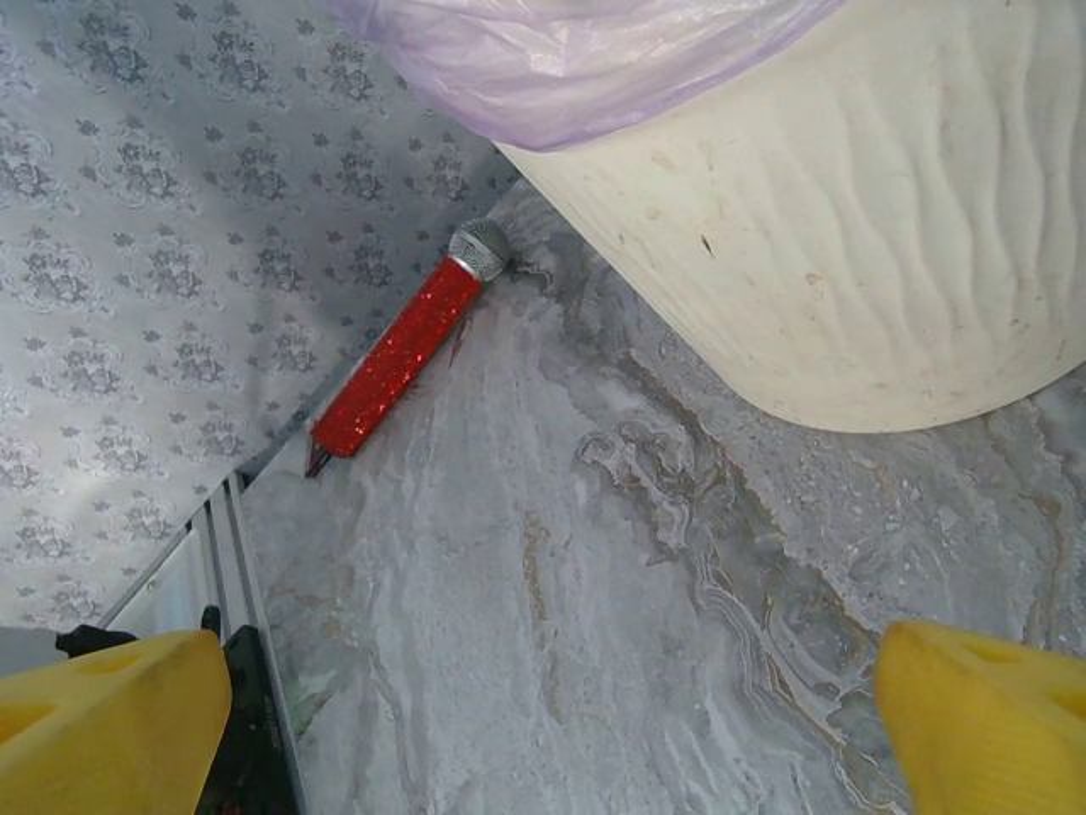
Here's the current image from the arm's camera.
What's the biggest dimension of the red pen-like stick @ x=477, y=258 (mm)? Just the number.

266

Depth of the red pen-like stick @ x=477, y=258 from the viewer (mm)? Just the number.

534

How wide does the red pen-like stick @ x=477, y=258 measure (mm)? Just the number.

40

